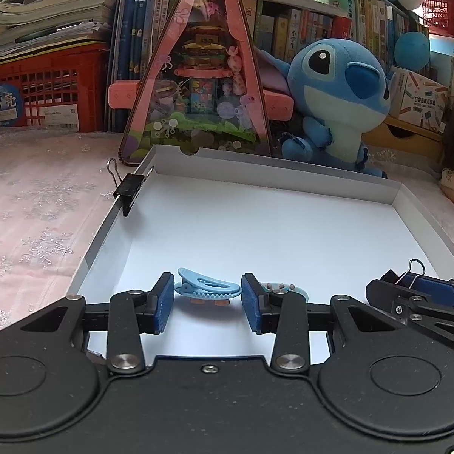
**Question:** If the Stitch plush is handed over to where the light blue hair clip sits, which way does it travel in the image, right or left?
A) left
B) right
**Answer:** A)

**Question:** If the Stitch plush were pushed a little toward the right edge of the frame, would it get farther from the centre?
A) no
B) yes
**Answer:** B)

**Question:** Scanning the image column by column from left to right, which do you reach first, the light blue hair clip or the shallow white cardboard box lid?
A) the light blue hair clip
B) the shallow white cardboard box lid
**Answer:** A)

**Question:** If the pink triangular toy house were moved to the other side of the shallow white cardboard box lid, which way would it travel in the picture, left or right?
A) right
B) left
**Answer:** A)

**Question:** Applying a synthetic depth-of-field filter focused right near the lens, which would lose more detail, the shallow white cardboard box lid or the light blue hair clip?
A) the light blue hair clip
B) the shallow white cardboard box lid
**Answer:** B)

